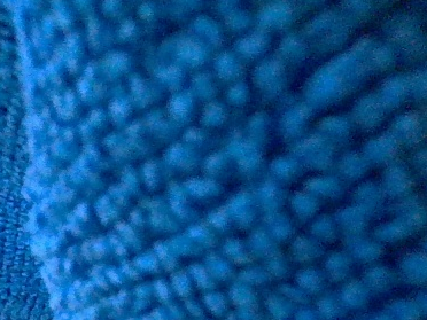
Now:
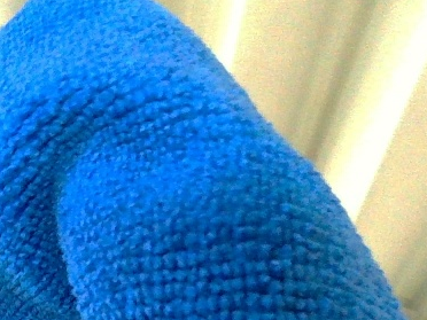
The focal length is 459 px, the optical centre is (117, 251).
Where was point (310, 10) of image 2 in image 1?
out of view
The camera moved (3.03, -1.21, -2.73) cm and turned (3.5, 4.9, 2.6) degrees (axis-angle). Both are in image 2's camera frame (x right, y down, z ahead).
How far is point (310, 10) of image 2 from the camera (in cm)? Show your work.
Same point in image 1: out of view, so can't triangulate
Estimated depth ≈ 41.1 cm
